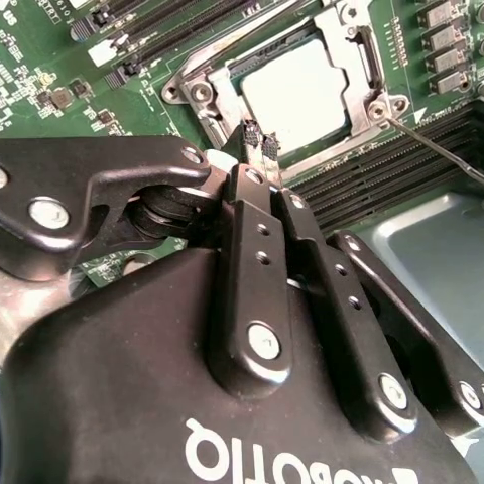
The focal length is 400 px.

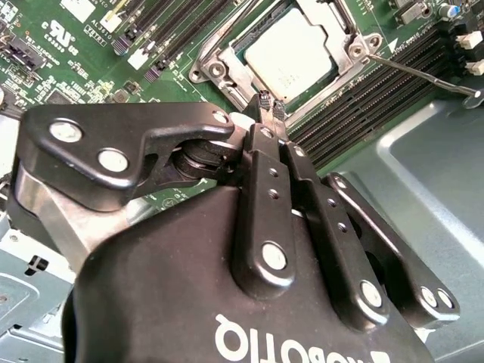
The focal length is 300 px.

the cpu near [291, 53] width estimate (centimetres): 4.2
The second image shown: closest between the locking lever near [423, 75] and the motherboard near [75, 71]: locking lever
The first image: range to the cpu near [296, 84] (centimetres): 17.4
